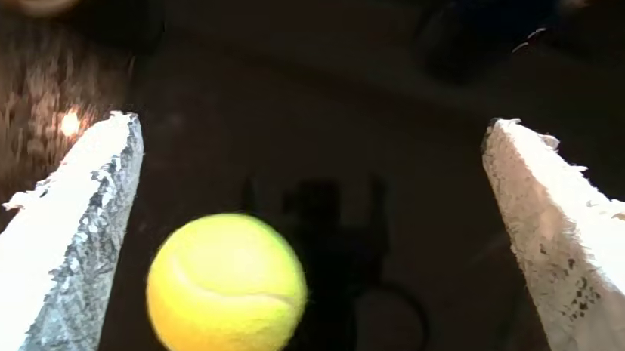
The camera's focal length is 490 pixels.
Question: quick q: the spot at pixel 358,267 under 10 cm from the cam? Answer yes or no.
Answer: No.

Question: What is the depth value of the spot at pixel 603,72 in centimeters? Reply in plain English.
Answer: Somewhere near 26.5 cm.

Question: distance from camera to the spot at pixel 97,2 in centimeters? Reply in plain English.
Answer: 26.7 cm or so.

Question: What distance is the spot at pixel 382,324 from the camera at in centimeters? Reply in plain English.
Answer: It's 25.0 cm away.

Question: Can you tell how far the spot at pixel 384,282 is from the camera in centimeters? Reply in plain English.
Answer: Roughly 25.2 cm.

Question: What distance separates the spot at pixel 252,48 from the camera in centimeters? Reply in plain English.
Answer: I'd estimate 26.5 cm.

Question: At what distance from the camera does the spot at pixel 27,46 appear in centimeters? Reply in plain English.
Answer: 26.3 cm from the camera.

